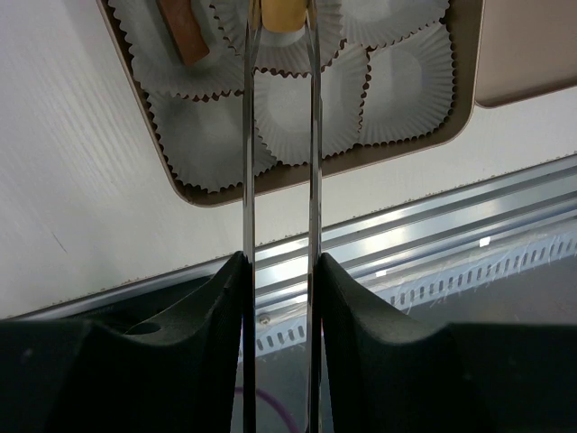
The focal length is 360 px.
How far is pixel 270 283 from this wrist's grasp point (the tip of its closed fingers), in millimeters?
177

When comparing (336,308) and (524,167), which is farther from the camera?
(524,167)

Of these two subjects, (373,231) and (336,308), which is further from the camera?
(373,231)

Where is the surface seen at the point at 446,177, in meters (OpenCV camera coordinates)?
(0.136, -0.036, 0.304)

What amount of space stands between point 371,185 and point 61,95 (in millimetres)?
225

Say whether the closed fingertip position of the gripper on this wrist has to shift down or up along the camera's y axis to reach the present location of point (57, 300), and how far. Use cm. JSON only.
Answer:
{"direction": "down", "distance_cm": 4.8}

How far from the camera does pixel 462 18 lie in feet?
0.653

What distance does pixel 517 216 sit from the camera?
1.140 ft

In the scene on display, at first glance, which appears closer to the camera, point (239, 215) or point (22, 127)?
point (22, 127)

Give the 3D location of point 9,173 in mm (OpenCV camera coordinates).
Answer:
(-180, -29, 225)

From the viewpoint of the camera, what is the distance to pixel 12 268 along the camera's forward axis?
25.9cm

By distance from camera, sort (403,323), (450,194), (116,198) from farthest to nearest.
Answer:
(450,194) → (116,198) → (403,323)

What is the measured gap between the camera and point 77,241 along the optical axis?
25.9 cm

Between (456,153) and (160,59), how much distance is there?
0.774ft

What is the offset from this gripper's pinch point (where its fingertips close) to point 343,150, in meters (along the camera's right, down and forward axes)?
(0.040, -0.064, 0.086)

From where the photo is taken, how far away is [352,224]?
0.307 metres

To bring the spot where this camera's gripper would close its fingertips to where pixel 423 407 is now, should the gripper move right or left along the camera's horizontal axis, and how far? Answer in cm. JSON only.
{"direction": "right", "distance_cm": 2.0}

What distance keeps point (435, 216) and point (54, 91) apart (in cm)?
30.5

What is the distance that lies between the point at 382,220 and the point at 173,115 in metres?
0.192

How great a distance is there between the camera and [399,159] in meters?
0.285

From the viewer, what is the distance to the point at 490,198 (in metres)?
0.329

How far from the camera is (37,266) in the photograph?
10.33 inches

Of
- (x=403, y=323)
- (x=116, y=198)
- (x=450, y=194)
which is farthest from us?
(x=450, y=194)

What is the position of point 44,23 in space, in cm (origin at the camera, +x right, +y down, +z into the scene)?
(-13.3, -10.6, 19.1)

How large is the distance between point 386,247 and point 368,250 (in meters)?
0.018

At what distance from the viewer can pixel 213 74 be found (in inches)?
8.08

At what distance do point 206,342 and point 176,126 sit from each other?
0.599 ft
